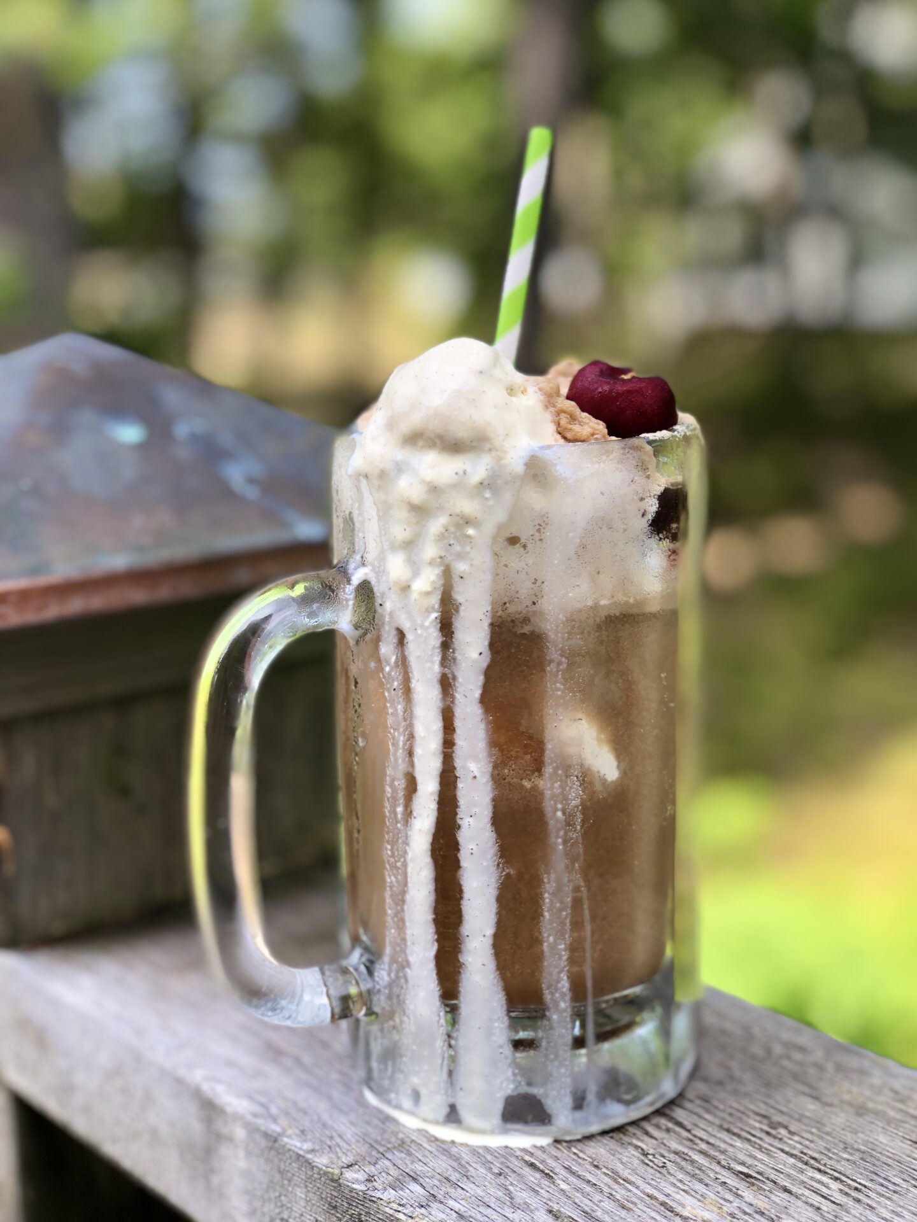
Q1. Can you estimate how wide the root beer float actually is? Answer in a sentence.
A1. To grasp the root beer float, the gripper must open about 6.9 centimetres.

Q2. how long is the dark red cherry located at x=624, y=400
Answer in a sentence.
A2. Tip to tip, the dark red cherry located at x=624, y=400 measures about 2.3 centimetres.

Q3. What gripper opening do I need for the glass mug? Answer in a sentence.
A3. In reality, the glass mug is 10.7 centimetres wide.

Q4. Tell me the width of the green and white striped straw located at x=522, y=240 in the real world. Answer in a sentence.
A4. A gripper closing on the green and white striped straw located at x=522, y=240 needs an opening of about 0.5 centimetres.

